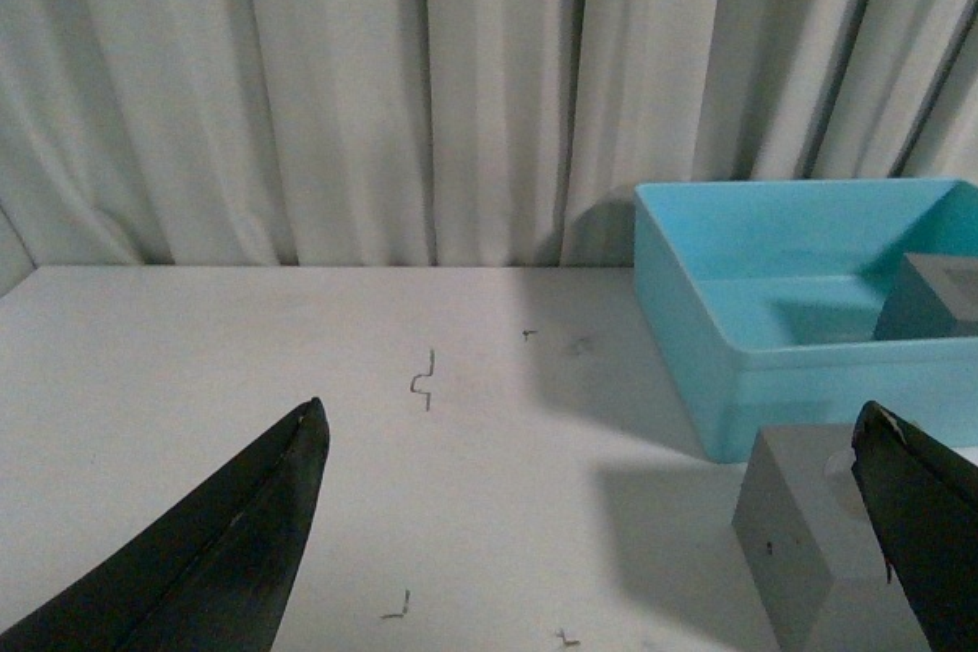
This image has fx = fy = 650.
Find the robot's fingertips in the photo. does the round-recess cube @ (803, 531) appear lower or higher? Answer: lower
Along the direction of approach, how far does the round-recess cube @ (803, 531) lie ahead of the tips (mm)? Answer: 119 millimetres
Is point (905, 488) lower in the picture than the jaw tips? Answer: yes
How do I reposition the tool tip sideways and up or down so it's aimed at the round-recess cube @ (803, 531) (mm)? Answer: right by 123 millimetres, down by 182 millimetres
